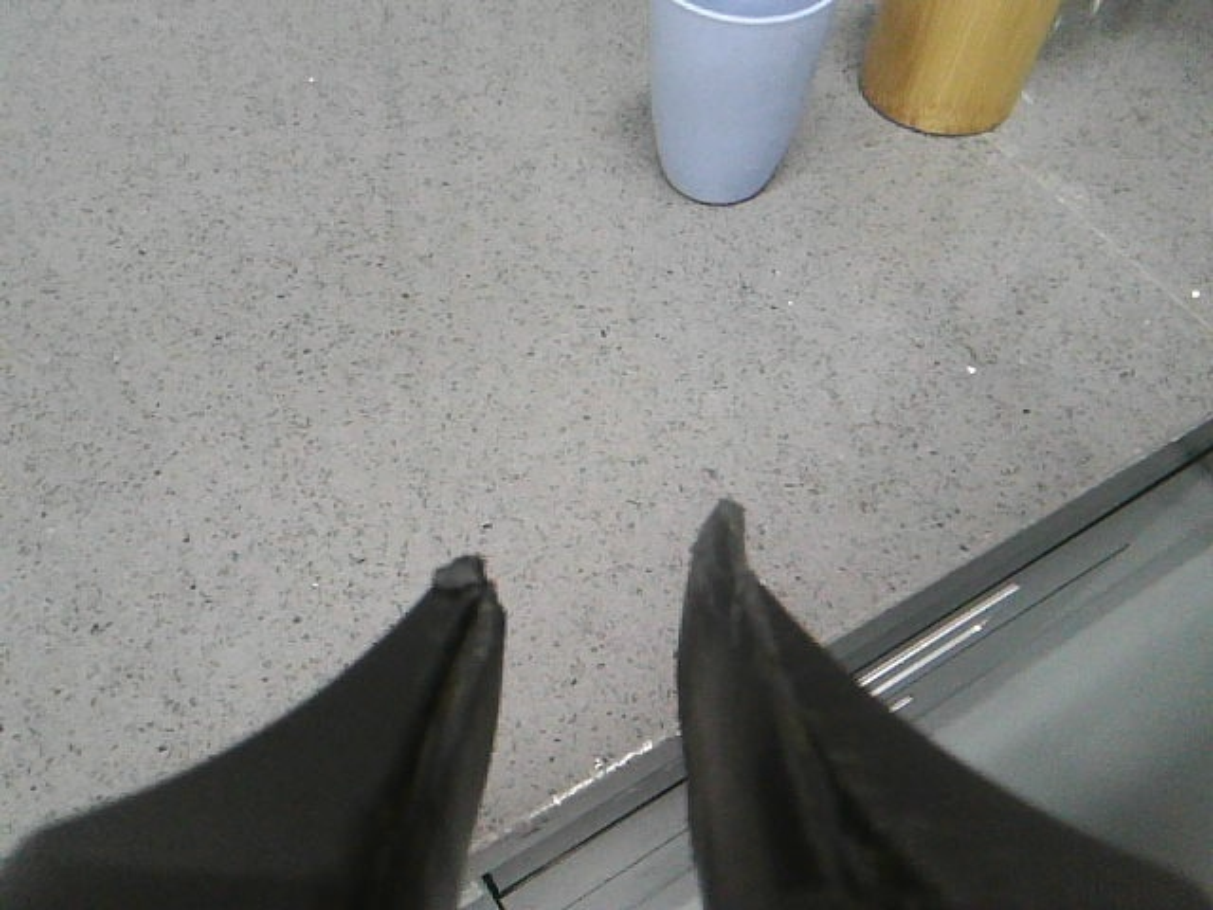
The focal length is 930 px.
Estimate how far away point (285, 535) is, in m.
0.346
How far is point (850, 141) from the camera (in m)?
0.473
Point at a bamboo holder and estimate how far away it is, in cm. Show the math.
Position in the image: (948, 67)
Opposite edges: (861, 68), (1031, 68)
Apparent size = 1031 - 861 = 170 px
Real size ≈ 8.1 cm
Depth = focal length · real size / apparent size = 930 · 8.1 / 170 = 44.3 cm
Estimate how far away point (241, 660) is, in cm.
31.9
